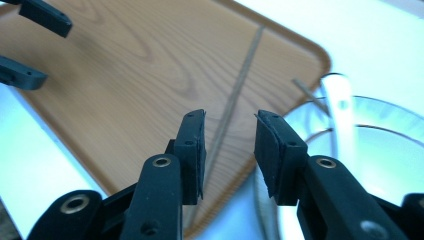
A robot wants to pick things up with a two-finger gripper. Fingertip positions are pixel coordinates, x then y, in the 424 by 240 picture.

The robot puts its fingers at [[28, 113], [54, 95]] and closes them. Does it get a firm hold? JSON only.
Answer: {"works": false, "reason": "off_balance"}

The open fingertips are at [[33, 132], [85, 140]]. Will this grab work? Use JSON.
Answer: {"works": false, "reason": "slips"}

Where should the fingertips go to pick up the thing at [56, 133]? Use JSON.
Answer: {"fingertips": [[50, 151], [76, 132]]}

